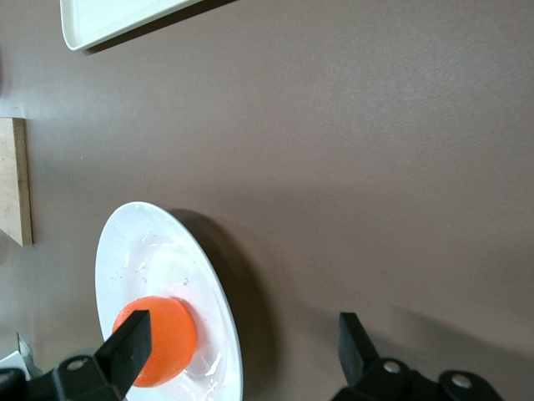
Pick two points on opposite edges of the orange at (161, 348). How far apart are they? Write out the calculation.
Real span ≈ 6.9 cm
Edges: (142, 298), (172, 377)
Apparent span = sqrt((172 - 142)^2 + (377 - 298)^2) = 85 px
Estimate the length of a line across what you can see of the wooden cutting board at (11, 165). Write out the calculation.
Real span ≈ 22.9 cm
Edges: (8, 118), (16, 241)
Apparent span = sqrt((16 - 8)^2 + (241 - 118)^2) = 123 px
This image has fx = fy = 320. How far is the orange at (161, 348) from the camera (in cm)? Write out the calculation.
Distance = focal length * real span / apparent span = 320 * 6.9 / 85 = 26.0 cm
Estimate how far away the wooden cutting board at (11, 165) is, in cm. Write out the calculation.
Distance = focal length * real span / apparent span = 320 * 22.9 / 123 = 59.6 cm
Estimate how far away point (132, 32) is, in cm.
32.5
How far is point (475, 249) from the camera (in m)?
0.155
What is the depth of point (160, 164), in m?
0.315
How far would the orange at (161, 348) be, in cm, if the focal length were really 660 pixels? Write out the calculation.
Distance = focal length * real span / apparent span = 660 * 6.9 / 85 = 53.6 cm
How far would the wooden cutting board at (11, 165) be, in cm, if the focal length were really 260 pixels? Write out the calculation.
Distance = focal length * real span / apparent span = 260 * 22.9 / 123 = 48.4 cm
